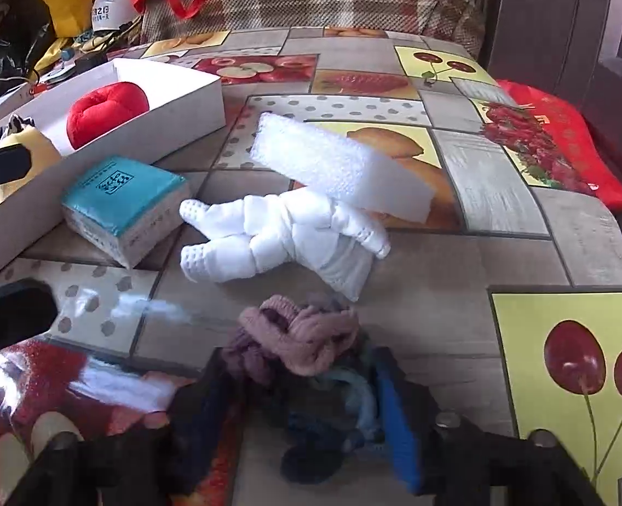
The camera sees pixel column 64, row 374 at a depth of 11.3 cm.
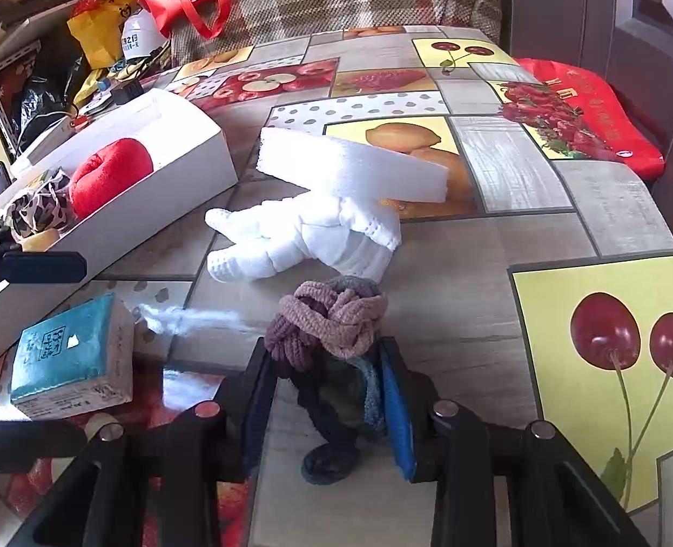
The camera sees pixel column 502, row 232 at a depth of 15.4 cm.
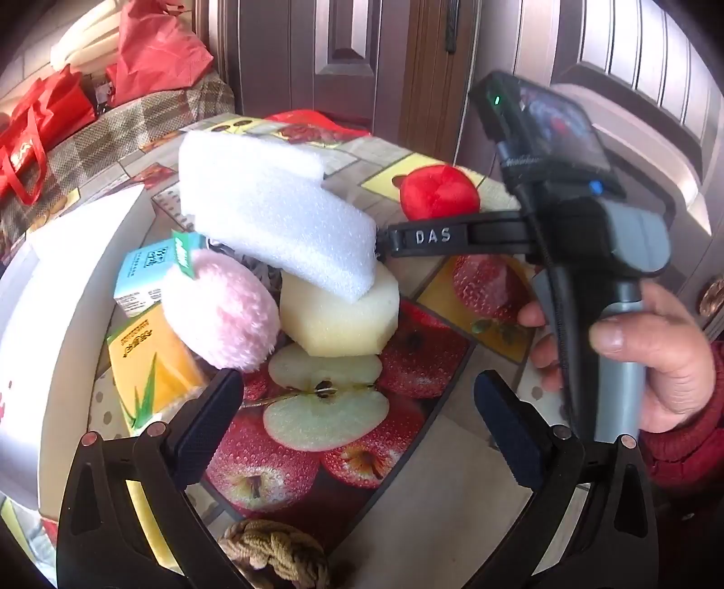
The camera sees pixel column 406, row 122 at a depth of 47.3 cm.
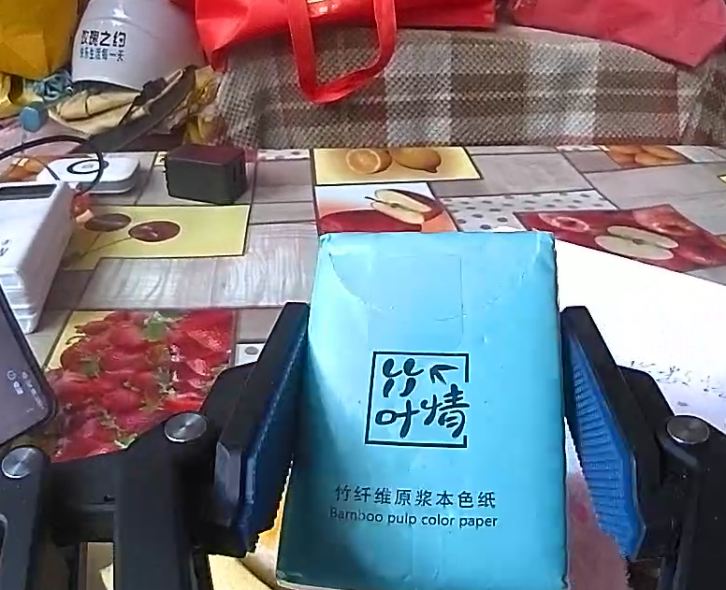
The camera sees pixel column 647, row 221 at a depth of 45.3 cm.
